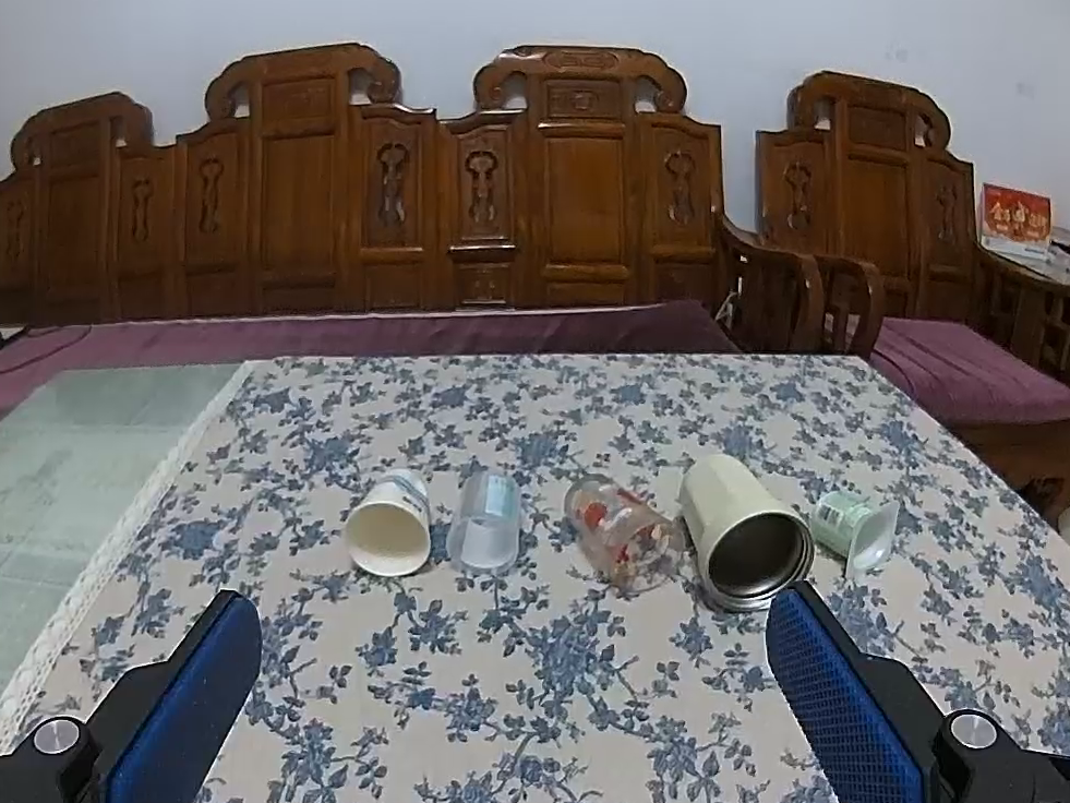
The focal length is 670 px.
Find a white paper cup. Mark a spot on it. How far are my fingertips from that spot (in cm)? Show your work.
Where the fingertips would meet: pixel (515, 584), depth: about 13.1 cm
White paper cup: pixel (393, 522), depth: about 52.8 cm
Ahead = object depth - fingertip depth = 52.8 - 13.1 = 39.7 cm
Right of the fingertips: about -9.9 cm
Down from the fingertips: about 5.6 cm
Distance = sqrt(ahead^2 + right^2 + down^2) = sqrt(39.7^2 + (-9.9)^2 + 5.6^2) = 41.3 cm
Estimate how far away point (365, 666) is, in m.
0.445
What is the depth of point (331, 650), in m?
0.460
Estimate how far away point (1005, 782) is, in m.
0.057
